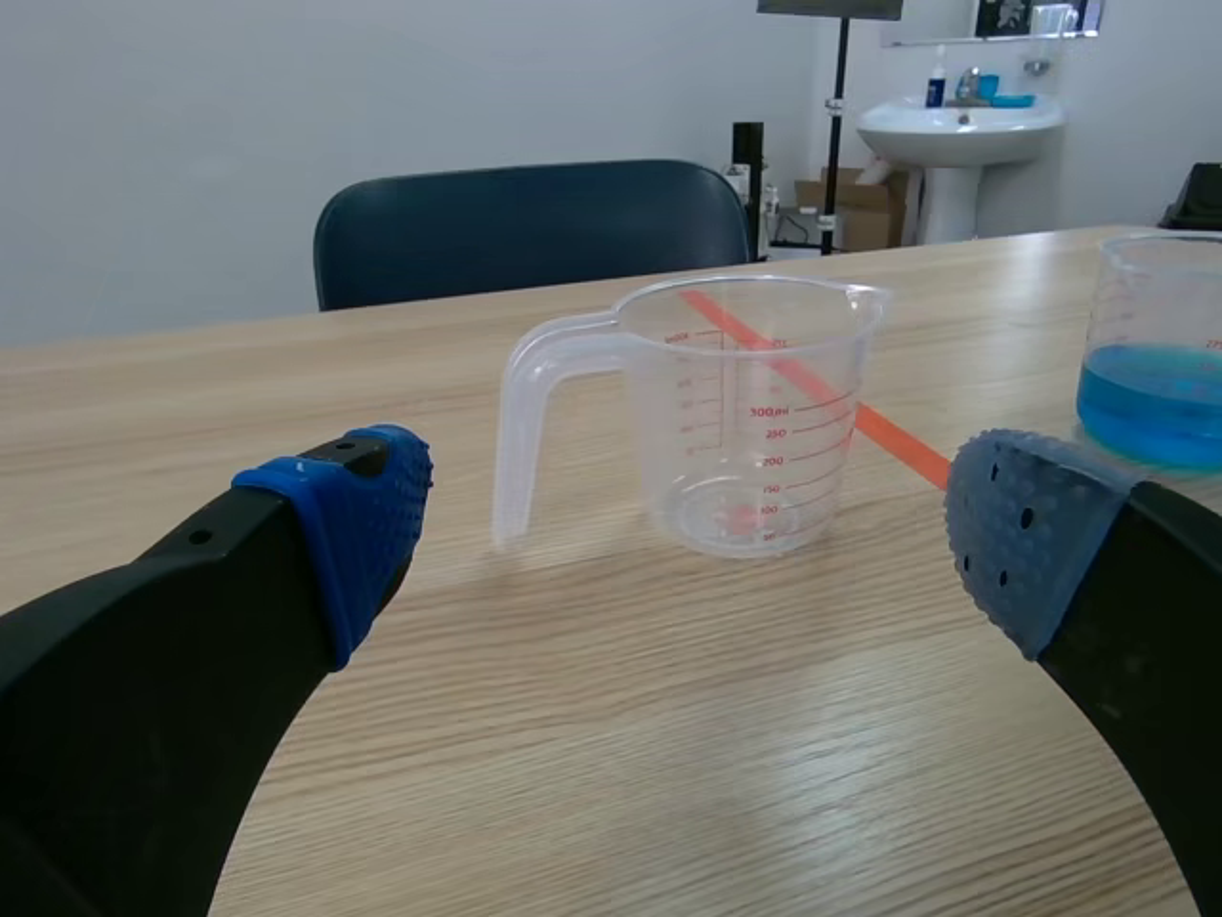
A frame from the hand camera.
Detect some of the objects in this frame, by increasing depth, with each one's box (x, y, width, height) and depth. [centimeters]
1. clear plastic measuring cup: [493, 277, 397, 281], 22.9 cm
2. cup with blue liquid: [1077, 233, 145, 237], 31.4 cm
3. red tape strip: [682, 290, 269, 201], 35.5 cm
4. dark blue chair: [315, 160, 433, 151], 71.7 cm
5. black stand: [731, 122, 33, 142], 180.8 cm
6. black stand: [819, 17, 31, 239], 182.4 cm
7. white pedestal sink: [857, 97, 208, 148], 210.6 cm
8. metal faucet: [947, 67, 44, 42], 223.3 cm
9. soap bottle: [926, 44, 21, 65], 223.3 cm
10. cardboard box: [796, 168, 113, 84], 242.8 cm

